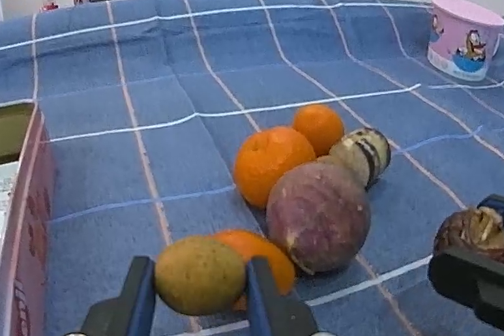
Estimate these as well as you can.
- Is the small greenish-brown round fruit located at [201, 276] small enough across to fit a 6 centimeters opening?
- Yes
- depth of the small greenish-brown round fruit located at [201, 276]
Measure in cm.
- 10.6 centimeters
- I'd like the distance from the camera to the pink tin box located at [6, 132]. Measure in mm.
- 249 millimeters
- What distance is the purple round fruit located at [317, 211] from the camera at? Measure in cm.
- 16.0 centimeters
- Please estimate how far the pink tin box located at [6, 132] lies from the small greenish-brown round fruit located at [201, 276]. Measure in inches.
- 7.9 inches
